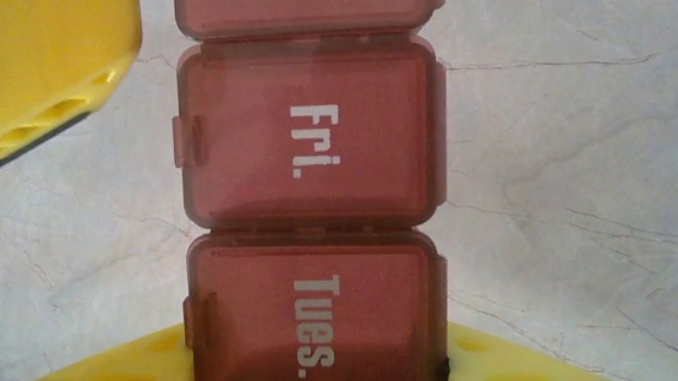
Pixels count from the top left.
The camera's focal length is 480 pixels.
Question: Roughly how long would you say the pill box at pixel x=298, y=135 is, in m?
Answer: approx. 0.041 metres

Question: Does the width of the pill box at pixel x=298, y=135 exceed 0.01 metres? (yes/no)
Answer: yes

